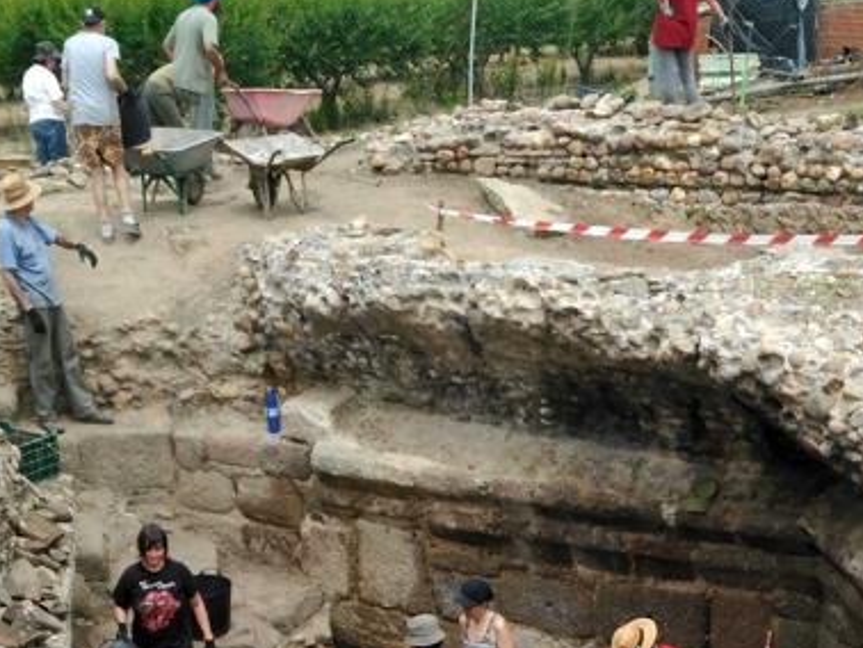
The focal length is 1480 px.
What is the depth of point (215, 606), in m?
7.539
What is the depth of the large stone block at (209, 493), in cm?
874.2
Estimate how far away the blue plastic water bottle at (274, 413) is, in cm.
853.9
